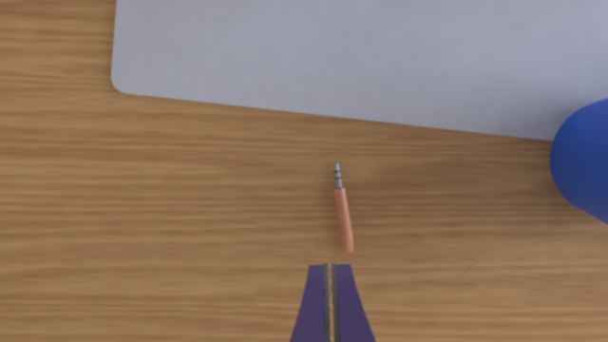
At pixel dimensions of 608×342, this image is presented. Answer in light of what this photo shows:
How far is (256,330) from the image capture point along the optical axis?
0.262 meters

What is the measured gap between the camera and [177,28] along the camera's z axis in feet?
0.802

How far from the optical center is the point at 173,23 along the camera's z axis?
9.61 inches

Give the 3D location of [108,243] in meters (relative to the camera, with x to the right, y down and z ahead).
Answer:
(-0.105, 0.039, 0.253)

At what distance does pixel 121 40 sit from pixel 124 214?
0.091 meters

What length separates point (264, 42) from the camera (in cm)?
24.8

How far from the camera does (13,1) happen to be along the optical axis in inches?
9.45

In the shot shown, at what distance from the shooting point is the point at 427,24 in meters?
0.253

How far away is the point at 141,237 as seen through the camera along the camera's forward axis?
0.832 feet

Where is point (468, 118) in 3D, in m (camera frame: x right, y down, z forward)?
(0.090, -0.029, 0.258)

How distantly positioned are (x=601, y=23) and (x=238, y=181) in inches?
8.55

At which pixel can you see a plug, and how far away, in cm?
(343, 211), 25.3 cm

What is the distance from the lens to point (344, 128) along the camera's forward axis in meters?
0.256

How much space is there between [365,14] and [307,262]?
0.138 meters

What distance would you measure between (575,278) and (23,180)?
0.310 meters
